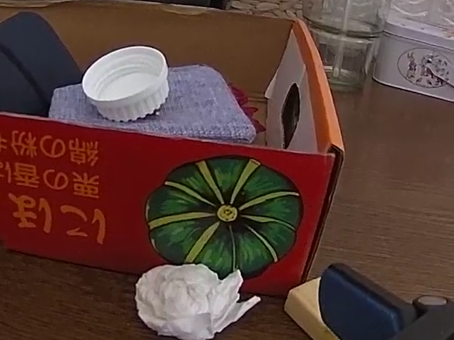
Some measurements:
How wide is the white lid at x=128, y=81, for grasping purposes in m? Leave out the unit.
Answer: 0.040
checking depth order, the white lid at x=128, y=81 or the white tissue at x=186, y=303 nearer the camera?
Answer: white tissue
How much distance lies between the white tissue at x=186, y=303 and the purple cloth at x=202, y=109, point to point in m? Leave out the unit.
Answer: 0.108
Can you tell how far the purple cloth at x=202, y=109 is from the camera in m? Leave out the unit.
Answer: 0.262
